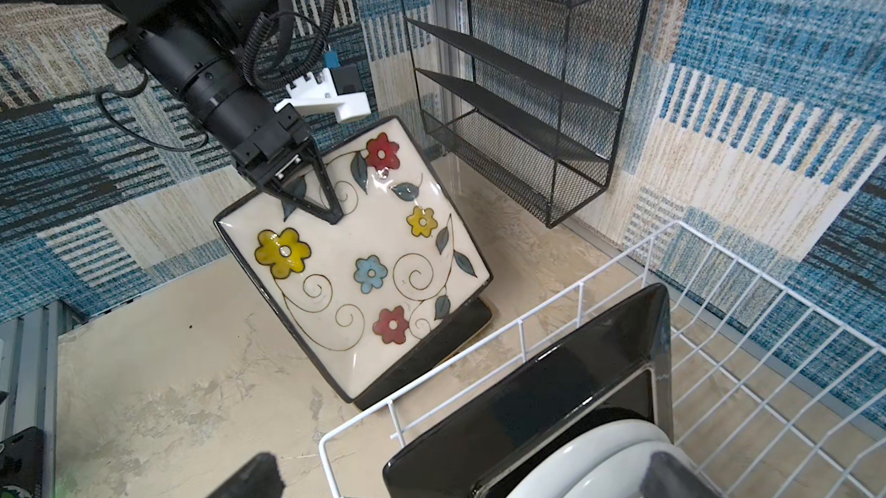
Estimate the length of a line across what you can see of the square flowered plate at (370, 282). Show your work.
Actual size ≈ 21.5 cm
Opposite edges: (281, 319), (454, 206)
Apparent size = √((454 - 281)² + (319 - 206)²) = 207 px
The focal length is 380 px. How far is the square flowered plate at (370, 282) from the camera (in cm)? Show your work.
Depth = focal length · actual size / apparent size = 380 · 21.5 / 207 = 39.5 cm
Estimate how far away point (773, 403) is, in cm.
41.6
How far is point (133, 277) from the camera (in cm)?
61.6
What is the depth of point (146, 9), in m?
0.259
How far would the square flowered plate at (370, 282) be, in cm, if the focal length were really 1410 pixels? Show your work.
Depth = focal length · actual size / apparent size = 1410 · 21.5 / 207 = 146.4 cm
